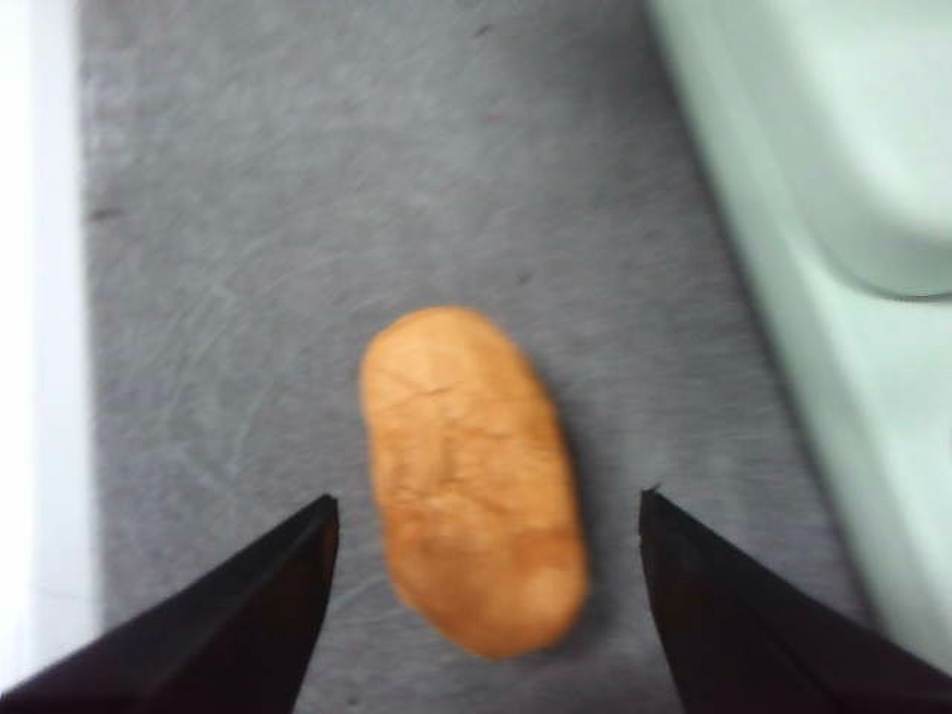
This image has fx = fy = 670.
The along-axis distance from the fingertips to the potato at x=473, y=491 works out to 3.8cm.
